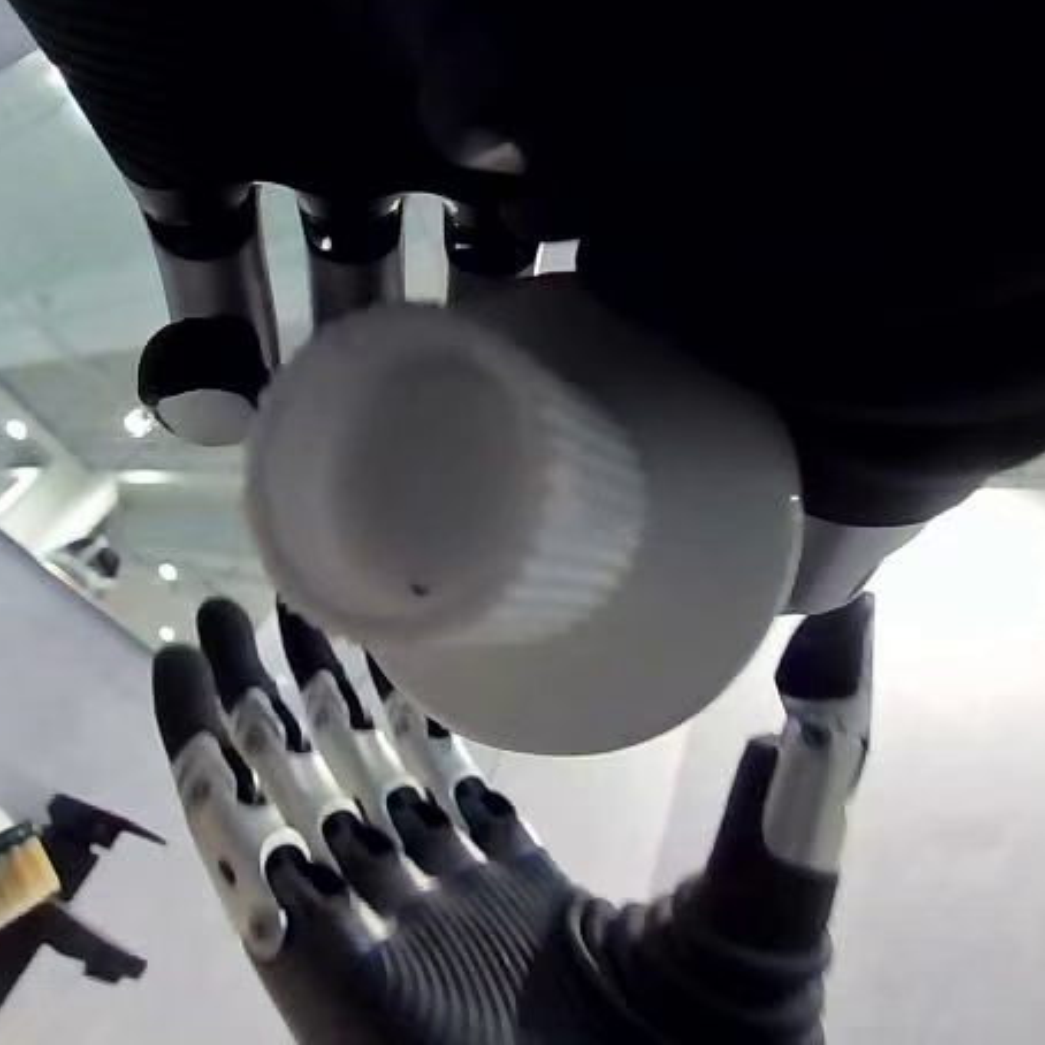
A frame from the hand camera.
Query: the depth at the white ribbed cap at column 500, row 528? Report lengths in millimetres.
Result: approx. 63 millimetres
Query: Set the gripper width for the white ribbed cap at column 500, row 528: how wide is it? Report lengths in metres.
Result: approx. 0.039 metres
